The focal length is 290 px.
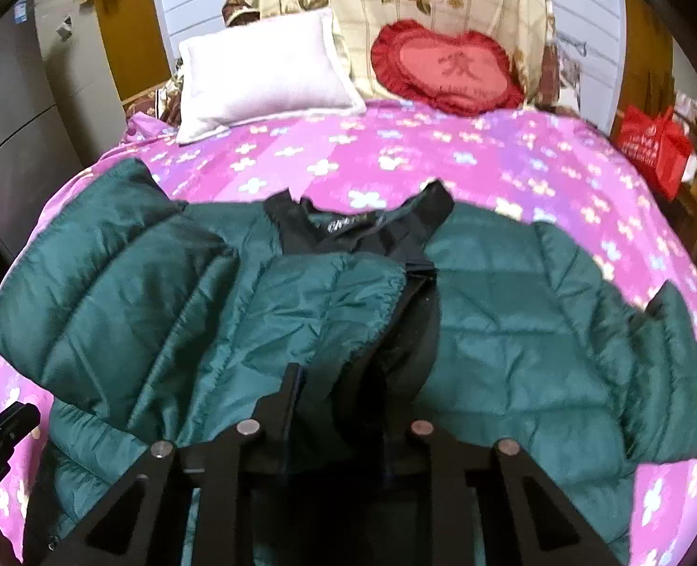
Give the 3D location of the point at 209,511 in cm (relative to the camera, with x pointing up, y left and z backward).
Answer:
(-4.8, 2.9, -4.1)

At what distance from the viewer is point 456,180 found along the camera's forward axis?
33.3 centimetres

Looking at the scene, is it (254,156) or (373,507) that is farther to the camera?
(254,156)

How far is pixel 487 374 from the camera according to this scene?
0.152 metres

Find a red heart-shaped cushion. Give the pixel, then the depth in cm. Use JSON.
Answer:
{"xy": [447, 72], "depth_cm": 60.2}

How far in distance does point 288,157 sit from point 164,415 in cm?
37.5

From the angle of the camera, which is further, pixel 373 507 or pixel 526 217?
pixel 526 217

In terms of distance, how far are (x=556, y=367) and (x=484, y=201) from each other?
0.716 ft

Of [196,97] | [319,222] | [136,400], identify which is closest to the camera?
[136,400]

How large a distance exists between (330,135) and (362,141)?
2.39 inches

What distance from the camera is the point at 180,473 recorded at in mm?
55

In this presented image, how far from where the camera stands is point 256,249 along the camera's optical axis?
0.217m

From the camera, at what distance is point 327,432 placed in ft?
0.312

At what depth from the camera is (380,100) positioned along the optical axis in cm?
63.2

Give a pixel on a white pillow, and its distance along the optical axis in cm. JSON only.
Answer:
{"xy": [263, 75], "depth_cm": 49.5}

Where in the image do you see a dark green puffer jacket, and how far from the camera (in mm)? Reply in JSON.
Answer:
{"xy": [507, 315], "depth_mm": 174}

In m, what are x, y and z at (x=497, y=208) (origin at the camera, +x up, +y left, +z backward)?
(0.088, -0.172, -0.294)

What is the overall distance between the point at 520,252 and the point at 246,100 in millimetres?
591

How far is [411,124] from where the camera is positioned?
0.476 metres

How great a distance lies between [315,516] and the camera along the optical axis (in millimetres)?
100

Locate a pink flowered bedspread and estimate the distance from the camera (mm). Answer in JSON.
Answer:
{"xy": [436, 155], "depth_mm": 380}

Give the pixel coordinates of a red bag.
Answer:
(652,146)
